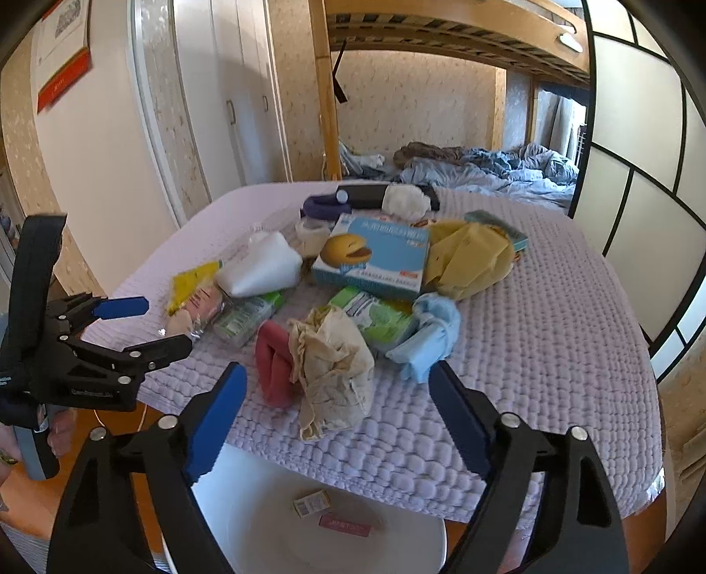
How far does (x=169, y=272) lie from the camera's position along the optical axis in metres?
0.32

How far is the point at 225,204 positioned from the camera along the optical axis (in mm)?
467

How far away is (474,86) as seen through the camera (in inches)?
73.38

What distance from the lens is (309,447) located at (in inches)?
6.07

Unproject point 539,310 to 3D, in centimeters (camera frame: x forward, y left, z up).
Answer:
(21.5, -19.5, -1.2)

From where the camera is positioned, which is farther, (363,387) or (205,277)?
(205,277)

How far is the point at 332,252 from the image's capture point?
0.743 ft

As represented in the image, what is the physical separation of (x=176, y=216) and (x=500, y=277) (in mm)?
849

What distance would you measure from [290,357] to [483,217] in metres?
0.30

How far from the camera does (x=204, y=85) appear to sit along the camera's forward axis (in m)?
0.75

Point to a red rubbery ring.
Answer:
(271, 366)

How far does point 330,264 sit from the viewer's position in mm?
221

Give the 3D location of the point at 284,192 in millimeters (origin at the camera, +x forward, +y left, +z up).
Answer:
(469, 103, 194)

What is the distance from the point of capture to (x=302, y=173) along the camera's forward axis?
8.578 ft

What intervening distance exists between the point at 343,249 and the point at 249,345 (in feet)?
0.37

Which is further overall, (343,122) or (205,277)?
(343,122)

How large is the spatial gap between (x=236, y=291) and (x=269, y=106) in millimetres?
2237

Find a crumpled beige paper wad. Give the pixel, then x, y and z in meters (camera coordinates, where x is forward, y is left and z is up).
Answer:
[331, 366], at (0.132, 0.004, -0.034)

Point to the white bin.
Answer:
(274, 534)

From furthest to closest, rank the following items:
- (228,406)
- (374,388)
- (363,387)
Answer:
1. (374,388)
2. (363,387)
3. (228,406)
